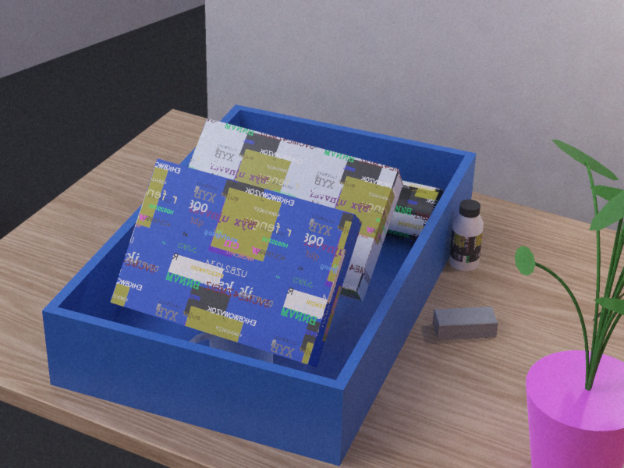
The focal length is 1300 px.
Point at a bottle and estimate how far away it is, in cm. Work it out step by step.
Location: (466, 236)
Edges: (463, 270), (470, 199)
Size in pixels = √((470 - 463)² + (270 - 199)²) = 71 px
True size ≈ 10.8 cm
Distance = focal length × true size / size in pixels = 1300 × 10.8 / 71 = 197.7 cm
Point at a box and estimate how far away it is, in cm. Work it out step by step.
Location: (237, 261)
Edges: (135, 227), (340, 292)
Size in pixels = √((340 - 135)² + (292 - 227)²) = 215 px
True size ≈ 27.2 cm
Distance = focal length × true size / size in pixels = 1300 × 27.2 / 215 = 164.5 cm
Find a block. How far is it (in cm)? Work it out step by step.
Location: (465, 323)
Edges: (433, 324), (497, 321)
Size in pixels = √((497 - 433)² + (324 - 321)²) = 64 px
True size ≈ 8.7 cm
Distance = focal length × true size / size in pixels = 1300 × 8.7 / 64 = 176.7 cm
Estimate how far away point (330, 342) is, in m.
1.77
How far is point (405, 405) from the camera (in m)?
1.67
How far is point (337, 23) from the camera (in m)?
2.24
